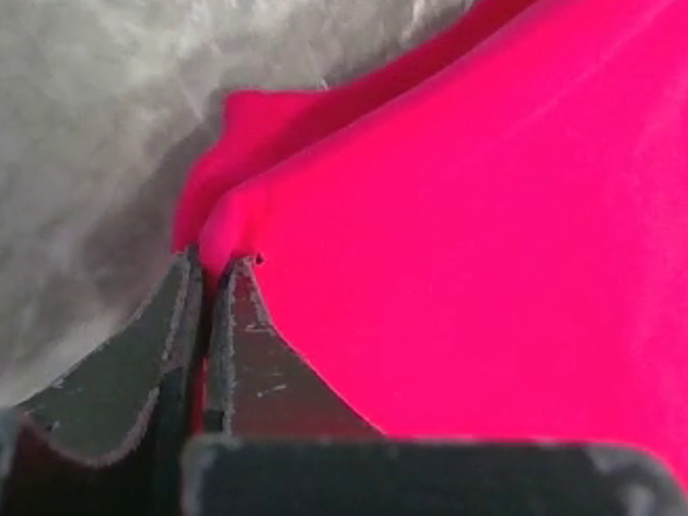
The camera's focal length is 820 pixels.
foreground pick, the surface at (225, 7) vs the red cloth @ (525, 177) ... the surface at (225, 7)
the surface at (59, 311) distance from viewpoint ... 179 mm
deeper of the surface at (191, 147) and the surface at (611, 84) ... the surface at (611, 84)
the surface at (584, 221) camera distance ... 269 mm
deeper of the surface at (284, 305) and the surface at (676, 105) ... the surface at (676, 105)
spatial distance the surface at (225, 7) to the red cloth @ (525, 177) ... 102 mm
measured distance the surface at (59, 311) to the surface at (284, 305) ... 53 mm
